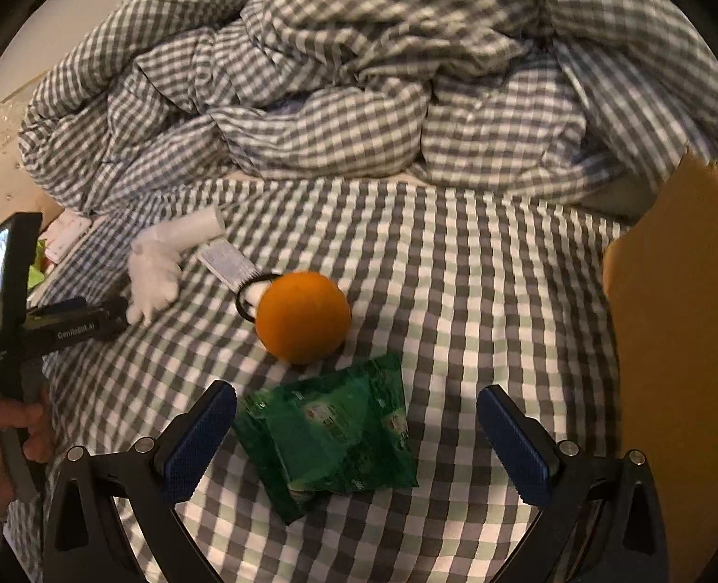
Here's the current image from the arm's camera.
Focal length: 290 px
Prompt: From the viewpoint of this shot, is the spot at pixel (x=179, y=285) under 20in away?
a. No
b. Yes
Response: b

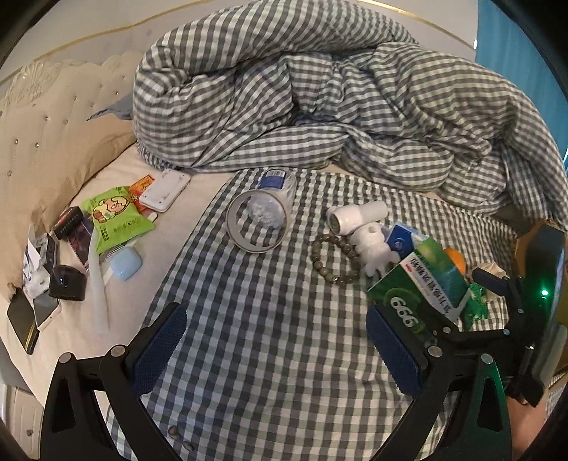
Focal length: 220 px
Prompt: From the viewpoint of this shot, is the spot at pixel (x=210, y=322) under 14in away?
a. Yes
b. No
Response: a

